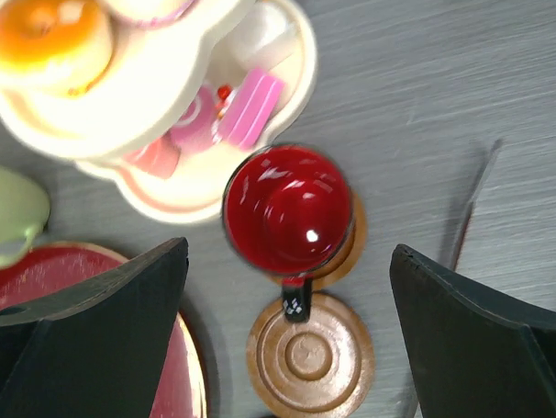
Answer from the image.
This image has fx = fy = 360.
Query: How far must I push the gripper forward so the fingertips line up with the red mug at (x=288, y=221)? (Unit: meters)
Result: 0.090
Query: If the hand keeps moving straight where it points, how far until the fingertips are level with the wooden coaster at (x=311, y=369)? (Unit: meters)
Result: 0.007
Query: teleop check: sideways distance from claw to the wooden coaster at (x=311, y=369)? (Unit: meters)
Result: 0.018 right
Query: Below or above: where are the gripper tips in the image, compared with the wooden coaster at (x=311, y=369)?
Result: Above
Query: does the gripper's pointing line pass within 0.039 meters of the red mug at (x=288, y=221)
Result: No
